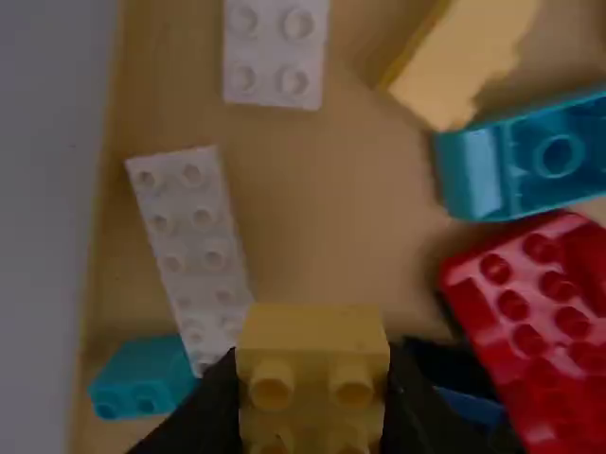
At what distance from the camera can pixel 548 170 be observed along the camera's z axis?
115mm

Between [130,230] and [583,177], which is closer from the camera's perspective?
[583,177]

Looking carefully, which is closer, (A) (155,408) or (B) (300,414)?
(B) (300,414)

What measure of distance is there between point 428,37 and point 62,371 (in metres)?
0.21

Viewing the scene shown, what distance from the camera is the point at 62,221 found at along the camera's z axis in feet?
0.50

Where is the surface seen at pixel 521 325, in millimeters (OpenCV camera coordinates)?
(74, 34, 130)

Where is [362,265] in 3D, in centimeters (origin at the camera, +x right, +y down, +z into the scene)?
(2.0, 1.4, 14.9)

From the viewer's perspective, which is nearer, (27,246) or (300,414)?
(300,414)

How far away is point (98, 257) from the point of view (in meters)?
0.15

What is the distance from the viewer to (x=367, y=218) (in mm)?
142

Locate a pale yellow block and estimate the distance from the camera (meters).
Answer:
(464,61), 0.095 meters

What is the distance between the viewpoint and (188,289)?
148mm

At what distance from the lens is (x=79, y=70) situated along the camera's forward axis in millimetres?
131

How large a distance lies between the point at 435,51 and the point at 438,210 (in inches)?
2.45

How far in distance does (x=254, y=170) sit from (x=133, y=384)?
9.5cm

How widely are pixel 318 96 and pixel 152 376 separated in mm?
122

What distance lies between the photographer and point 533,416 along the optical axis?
13.7 cm

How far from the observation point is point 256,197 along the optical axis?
5.53 inches
